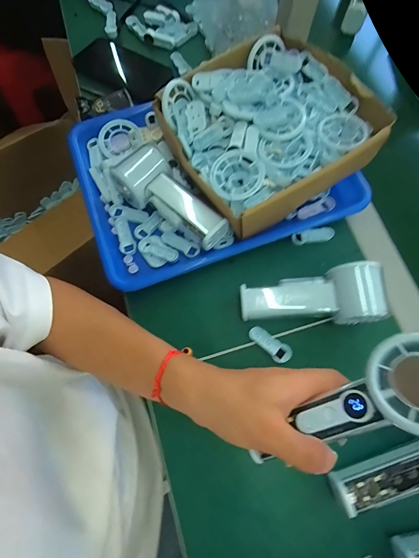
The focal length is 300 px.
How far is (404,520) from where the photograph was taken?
29.5 cm

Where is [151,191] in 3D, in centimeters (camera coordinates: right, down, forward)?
(-6.8, -10.2, 35.2)

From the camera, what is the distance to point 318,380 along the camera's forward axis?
225mm

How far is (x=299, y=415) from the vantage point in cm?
21.2

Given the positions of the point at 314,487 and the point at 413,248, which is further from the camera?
the point at 413,248

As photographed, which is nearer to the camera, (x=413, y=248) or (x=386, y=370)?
(x=386, y=370)

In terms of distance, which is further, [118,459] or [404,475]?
[118,459]

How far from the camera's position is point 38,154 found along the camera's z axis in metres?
0.703

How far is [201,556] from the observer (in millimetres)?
308

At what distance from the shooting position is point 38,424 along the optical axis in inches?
9.72

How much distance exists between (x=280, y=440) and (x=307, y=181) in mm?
239

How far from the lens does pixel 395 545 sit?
0.279 m

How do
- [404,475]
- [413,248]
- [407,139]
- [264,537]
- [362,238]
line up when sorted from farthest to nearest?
[413,248]
[407,139]
[362,238]
[264,537]
[404,475]

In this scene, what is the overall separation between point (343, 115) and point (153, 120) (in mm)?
245

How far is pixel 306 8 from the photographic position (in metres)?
0.385

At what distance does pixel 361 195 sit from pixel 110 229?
311mm

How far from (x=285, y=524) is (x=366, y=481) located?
97mm

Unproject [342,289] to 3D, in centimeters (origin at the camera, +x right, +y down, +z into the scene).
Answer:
(14.0, 1.1, 31.7)

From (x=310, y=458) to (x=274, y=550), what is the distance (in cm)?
18.7

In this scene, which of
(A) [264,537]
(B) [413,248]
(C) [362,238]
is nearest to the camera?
(A) [264,537]

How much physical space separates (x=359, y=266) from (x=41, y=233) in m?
0.593

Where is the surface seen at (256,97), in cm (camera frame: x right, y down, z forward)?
(5.3, -20.3, 33.7)

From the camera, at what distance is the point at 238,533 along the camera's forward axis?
0.313 metres
